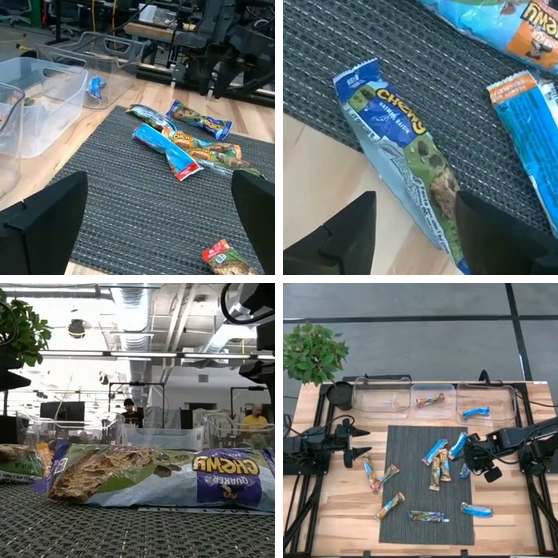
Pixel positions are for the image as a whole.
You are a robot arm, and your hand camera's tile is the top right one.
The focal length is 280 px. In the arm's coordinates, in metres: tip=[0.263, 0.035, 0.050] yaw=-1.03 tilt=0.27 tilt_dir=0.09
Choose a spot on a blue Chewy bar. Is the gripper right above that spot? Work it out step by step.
Blue Chewy bar: pixel (402, 144)
Spot straight below the gripper: (400, 179)
Offset right in the picture ≈ -0.001 m
Offset up in the picture ≈ 0.020 m
Picture right, in the arm's axes = (cos(yaw), sin(yaw)) = (cos(-1.03), sin(-1.03)) = (0.515, -0.857)
Picture up, in the arm's axes = (-sin(yaw), cos(yaw)) = (0.857, 0.515)
Move = offset right · picture right + offset up · picture up = -0.001 · (0.515, -0.857) + 0.020 · (0.857, 0.515) = (0.017, 0.011) m
Goal = tip + move = (0.263, 0.035) + (0.017, 0.011) = (0.280, 0.046) m
Length of the move = √(0.017² + 0.011²) = 0.02025 m
Lined up (within 0.02 m)? 0.02025 ≥ 0.02, so no
